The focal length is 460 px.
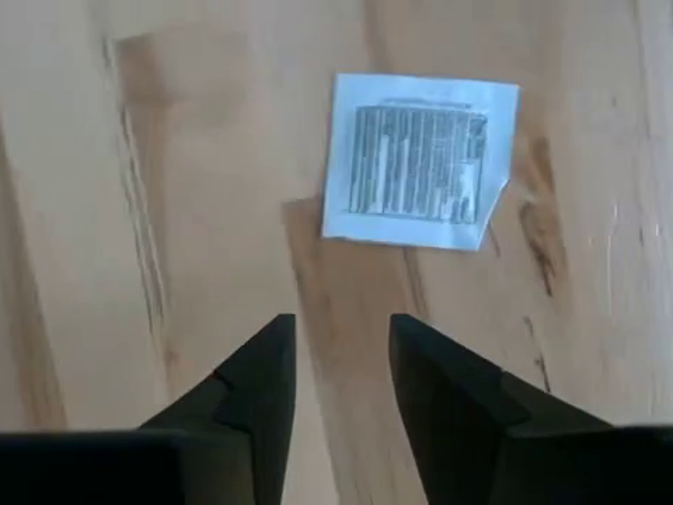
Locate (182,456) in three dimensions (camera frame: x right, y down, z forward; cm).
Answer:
(-1.2, 1.6, 3.5)

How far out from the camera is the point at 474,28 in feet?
0.521

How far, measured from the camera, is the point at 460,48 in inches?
6.26

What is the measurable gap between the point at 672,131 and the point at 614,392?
0.092 metres

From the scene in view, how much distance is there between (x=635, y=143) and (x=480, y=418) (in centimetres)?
14.0

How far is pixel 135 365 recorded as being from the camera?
0.166 metres

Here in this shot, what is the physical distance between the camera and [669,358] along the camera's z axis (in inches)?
6.52

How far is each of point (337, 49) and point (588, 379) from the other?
5.73 inches

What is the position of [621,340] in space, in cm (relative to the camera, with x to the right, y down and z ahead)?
(9.9, 3.1, 16.5)

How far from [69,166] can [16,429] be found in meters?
0.105

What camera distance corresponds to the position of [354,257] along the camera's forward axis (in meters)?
0.164

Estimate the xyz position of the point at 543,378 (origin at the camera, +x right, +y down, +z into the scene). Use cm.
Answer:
(7.3, 4.5, 16.6)

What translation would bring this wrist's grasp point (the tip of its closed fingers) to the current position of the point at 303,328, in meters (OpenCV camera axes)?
(-0.015, 0.009, 0.056)

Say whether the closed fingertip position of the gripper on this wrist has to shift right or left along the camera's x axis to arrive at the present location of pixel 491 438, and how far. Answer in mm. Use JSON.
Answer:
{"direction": "right", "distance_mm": 17}

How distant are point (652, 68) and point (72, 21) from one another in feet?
0.667

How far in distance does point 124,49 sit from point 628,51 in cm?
17.5

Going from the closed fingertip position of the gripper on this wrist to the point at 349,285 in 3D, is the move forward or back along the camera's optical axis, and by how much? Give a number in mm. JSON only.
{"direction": "forward", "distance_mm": 55}

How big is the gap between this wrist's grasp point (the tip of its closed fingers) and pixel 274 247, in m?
0.063

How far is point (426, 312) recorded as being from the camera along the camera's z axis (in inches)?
6.49

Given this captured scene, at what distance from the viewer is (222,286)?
0.540ft

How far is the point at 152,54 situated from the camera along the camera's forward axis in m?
0.159

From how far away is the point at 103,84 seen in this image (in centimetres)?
16.0
